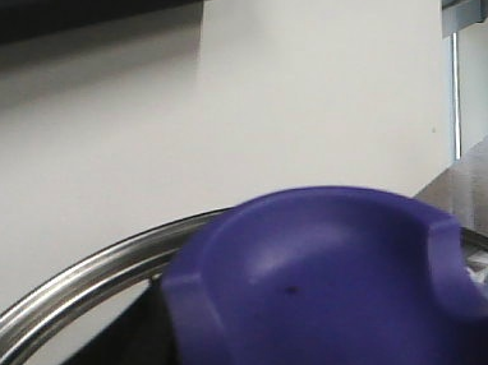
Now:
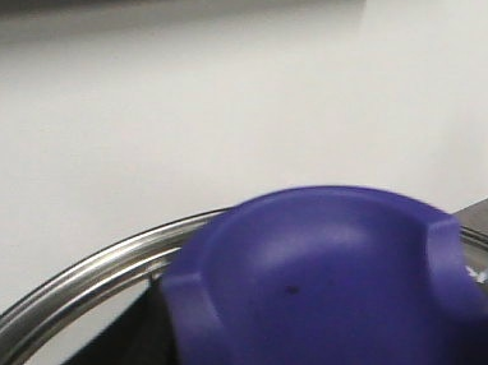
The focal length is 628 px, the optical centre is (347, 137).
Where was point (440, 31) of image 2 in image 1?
[283, 77]
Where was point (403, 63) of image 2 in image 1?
[249, 119]
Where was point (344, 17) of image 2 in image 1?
[176, 78]
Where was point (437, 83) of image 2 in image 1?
[289, 134]
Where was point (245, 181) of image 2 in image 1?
hidden
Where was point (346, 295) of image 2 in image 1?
moved
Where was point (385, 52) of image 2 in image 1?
[228, 111]
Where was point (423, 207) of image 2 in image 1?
moved
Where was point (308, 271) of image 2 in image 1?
moved
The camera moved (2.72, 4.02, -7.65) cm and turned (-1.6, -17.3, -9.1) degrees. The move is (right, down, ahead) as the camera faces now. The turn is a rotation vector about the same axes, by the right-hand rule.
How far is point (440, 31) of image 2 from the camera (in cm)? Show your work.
Match in image 1: (283, 77)
Lens distortion: small
With the camera's turn undone = (283, 77) rotated by (1.6, 17.3, 9.1) degrees = (486, 64)
Shift in x = 486 - 440 = 46 px
Pixels from centre = 486 - 347 = 139 px
Depth = (focal length * move right - pixels from centre * move ahead) / shift = (628 * 2.72 - 139 * (-7.65)) / 46 = (1708.16 - (-1063.35)) / 46 = 2771.51 / 46 = 60.3 cm
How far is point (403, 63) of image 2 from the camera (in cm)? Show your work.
Match in image 1: (249, 119)
Lens distortion: small
With the camera's turn undone = (249, 119) rotated by (1.6, 17.3, 9.1) degrees = (445, 101)
Shift in x = 445 - 403 = 42 px
Pixels from centre = 445 - 347 = 98 px
Depth = (focal length * move right - pixels from centre * move ahead) / shift = (628 * 2.72 - 98 * (-7.65)) / 42 = (1708.16 - (-749.7)) / 42 = 2457.86 / 42 = 58.5 cm
